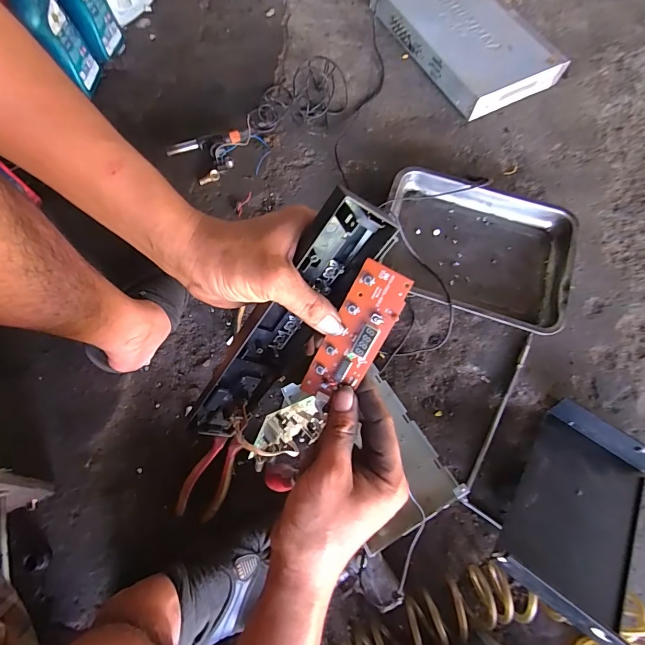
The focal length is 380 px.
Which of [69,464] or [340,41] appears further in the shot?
[340,41]

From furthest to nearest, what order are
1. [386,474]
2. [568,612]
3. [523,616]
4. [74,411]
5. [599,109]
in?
[599,109]
[74,411]
[523,616]
[568,612]
[386,474]

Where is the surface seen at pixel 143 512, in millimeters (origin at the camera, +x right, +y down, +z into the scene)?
(-268, 285, 566)

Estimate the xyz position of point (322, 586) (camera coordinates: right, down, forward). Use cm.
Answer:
(0.0, 17.7, 25.3)

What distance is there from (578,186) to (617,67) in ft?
1.25

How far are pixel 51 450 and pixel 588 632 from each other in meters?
0.78

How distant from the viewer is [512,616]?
487 mm

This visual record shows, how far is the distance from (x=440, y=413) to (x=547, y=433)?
16.9 centimetres

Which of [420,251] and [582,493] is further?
[420,251]

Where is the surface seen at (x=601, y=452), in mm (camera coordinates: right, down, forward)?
(439, 204, 596)

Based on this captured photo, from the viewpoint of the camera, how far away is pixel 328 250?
0.29 m

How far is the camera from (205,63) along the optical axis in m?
0.87

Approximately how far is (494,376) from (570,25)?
37.17 inches

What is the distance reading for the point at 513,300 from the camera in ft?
2.27

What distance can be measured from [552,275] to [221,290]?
0.66 meters

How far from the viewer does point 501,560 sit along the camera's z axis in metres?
0.46

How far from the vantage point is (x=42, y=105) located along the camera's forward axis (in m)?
0.24

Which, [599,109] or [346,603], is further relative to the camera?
[599,109]

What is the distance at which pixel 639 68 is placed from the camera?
90.2 cm

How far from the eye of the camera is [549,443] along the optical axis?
598 millimetres

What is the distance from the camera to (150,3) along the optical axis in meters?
0.97

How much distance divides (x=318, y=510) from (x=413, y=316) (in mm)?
482

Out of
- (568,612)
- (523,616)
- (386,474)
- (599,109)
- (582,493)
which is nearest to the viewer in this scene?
(386,474)
